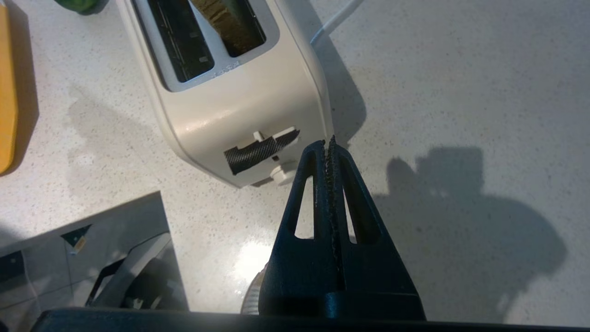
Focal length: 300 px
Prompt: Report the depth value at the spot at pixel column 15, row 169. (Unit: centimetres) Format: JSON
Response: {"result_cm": 41.7}

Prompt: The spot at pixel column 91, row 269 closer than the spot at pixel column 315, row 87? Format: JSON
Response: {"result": false}

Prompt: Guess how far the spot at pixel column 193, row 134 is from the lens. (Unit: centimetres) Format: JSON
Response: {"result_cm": 21.1}

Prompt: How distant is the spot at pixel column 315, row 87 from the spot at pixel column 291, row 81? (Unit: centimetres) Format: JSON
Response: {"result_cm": 1.8}

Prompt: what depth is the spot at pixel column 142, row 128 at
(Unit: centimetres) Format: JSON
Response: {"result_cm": 40.1}

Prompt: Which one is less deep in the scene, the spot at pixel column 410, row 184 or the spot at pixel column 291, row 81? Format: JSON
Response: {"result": "spot at pixel column 291, row 81"}

